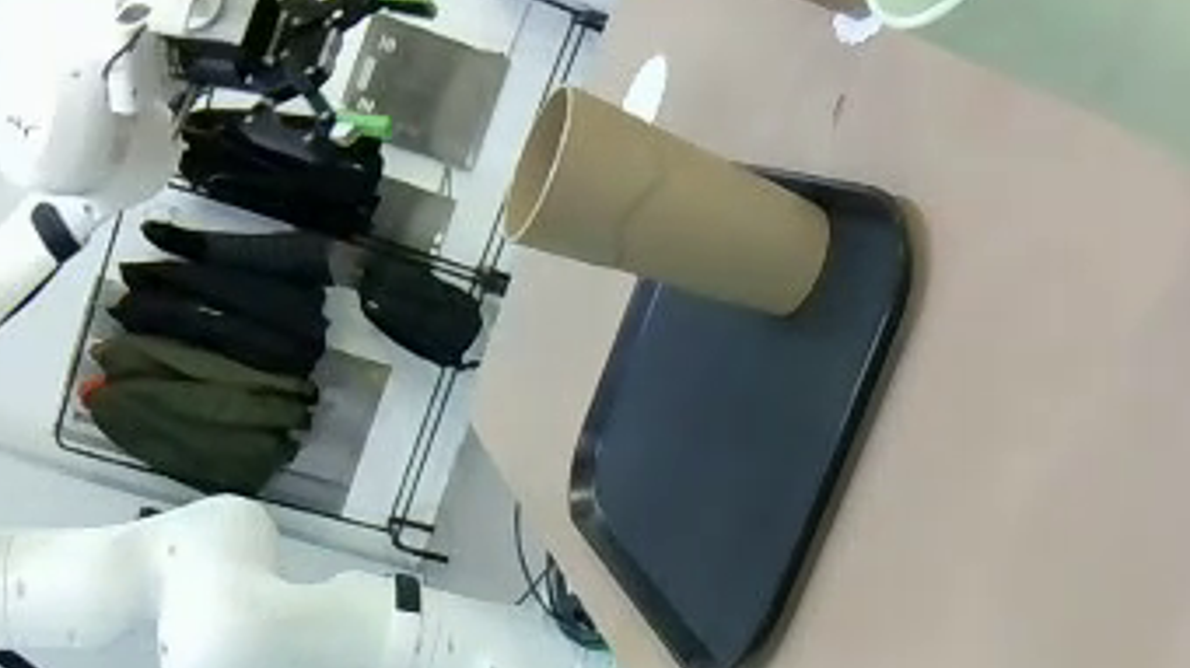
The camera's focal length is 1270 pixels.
Side to side, the width of the tan cup located at (610, 190) is about 6.9 cm.
The object referred to as the tan cup located at (610, 190) is roughly 16.9 cm long.
